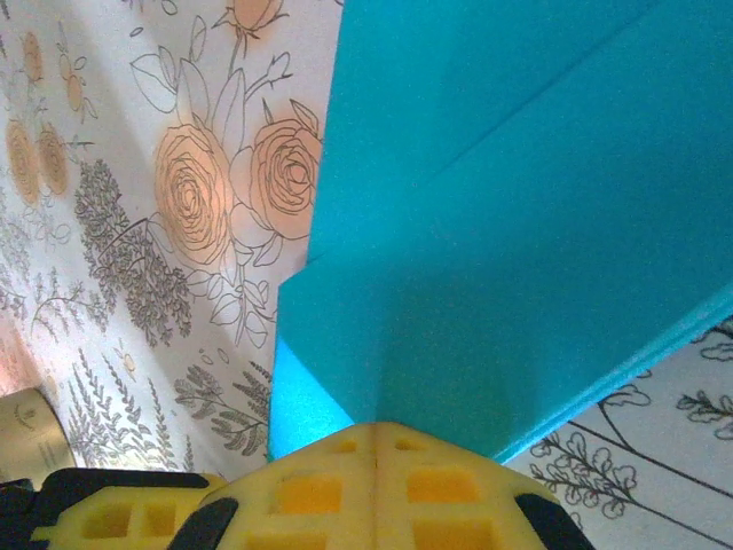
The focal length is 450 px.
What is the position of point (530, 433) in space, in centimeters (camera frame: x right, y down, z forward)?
(2.5, 2.5, 6.9)

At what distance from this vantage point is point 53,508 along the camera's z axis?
104mm

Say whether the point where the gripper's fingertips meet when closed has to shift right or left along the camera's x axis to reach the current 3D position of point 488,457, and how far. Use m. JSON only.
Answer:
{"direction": "right", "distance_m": 0.019}

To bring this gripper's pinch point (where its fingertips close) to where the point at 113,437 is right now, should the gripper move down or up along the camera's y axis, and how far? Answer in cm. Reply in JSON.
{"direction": "down", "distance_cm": 4.2}

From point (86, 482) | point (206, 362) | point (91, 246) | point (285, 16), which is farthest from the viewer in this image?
point (91, 246)

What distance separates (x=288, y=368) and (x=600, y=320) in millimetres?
73

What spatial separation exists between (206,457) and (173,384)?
2.8 cm

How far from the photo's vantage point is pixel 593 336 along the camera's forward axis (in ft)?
0.200

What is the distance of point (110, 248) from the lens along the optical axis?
0.547ft

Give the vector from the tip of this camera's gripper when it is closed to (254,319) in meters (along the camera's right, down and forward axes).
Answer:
(-0.032, -0.024, 0.025)

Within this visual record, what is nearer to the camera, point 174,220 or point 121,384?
point 174,220

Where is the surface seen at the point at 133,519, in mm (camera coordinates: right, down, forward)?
(-58, 60, 108)

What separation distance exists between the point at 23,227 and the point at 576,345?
273 millimetres

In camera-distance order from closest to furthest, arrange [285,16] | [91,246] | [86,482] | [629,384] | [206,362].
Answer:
[629,384] → [285,16] → [86,482] → [206,362] → [91,246]

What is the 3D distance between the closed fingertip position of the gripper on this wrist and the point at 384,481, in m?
0.027

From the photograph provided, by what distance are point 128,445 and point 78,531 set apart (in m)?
0.109

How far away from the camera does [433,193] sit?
7.5 cm

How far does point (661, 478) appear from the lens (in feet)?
0.208

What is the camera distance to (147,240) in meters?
0.147

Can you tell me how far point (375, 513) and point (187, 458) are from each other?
0.129 meters

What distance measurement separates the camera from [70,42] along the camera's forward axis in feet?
0.500

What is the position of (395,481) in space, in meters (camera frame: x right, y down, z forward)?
(0.004, 0.031, 0.067)

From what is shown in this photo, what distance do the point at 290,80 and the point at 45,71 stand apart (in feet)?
0.460

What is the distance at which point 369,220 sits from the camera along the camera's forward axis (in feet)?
0.279

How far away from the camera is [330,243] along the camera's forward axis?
93mm

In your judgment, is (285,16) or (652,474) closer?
(652,474)
